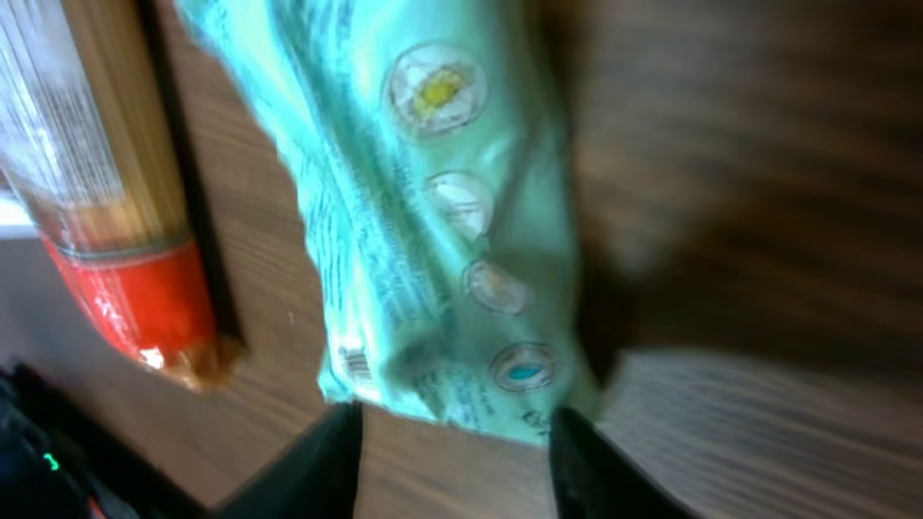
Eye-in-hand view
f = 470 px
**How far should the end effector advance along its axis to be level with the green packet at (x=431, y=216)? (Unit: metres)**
About 0.005 metres.

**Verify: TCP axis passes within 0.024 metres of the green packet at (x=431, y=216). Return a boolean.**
False

